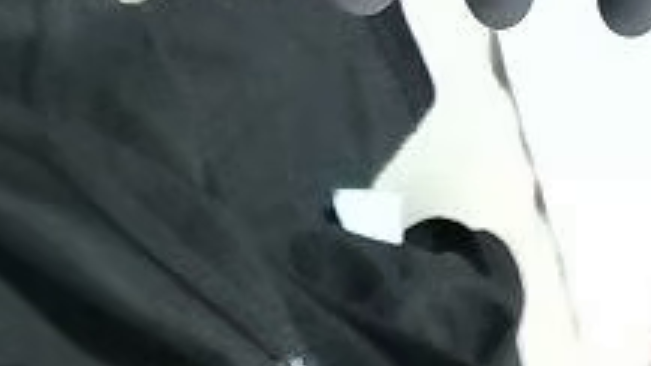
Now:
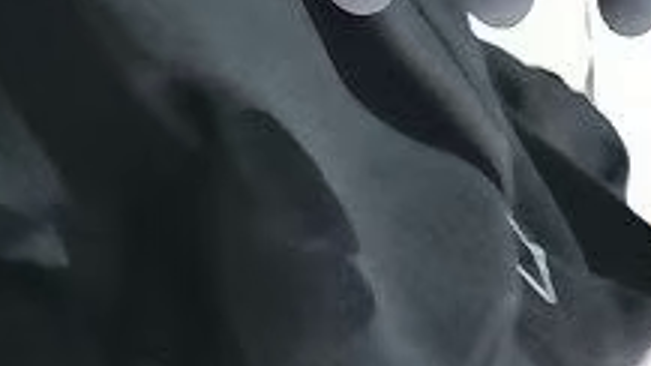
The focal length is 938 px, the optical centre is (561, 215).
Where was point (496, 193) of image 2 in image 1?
out of view
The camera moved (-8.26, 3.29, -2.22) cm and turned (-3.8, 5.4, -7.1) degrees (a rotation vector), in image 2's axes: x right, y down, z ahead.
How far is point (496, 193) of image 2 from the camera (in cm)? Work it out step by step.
In image 1: out of view, so can't triangulate
Estimated depth ≈ 25.8 cm
